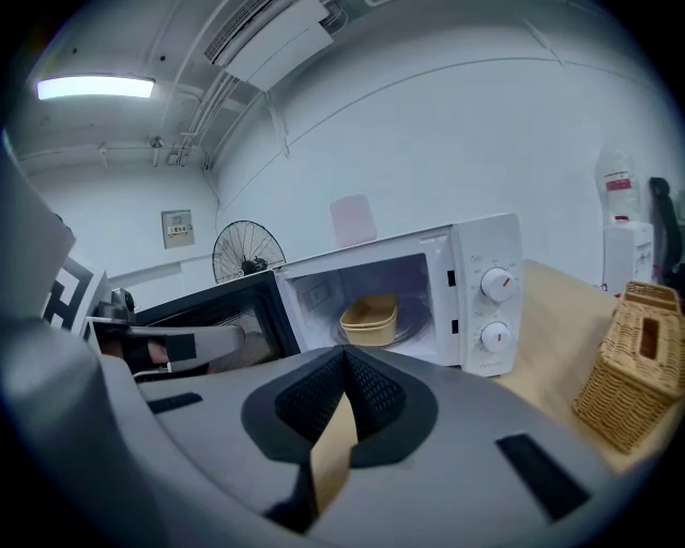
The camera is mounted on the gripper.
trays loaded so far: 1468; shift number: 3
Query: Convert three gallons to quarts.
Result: 12 quarts
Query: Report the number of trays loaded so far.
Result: 1468 trays
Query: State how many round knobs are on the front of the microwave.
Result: two knobs
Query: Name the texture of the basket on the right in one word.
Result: woven
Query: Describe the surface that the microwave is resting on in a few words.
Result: a light tan tabletop
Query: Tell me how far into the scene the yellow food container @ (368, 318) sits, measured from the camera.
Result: Somewhere near 40.2 centimeters.
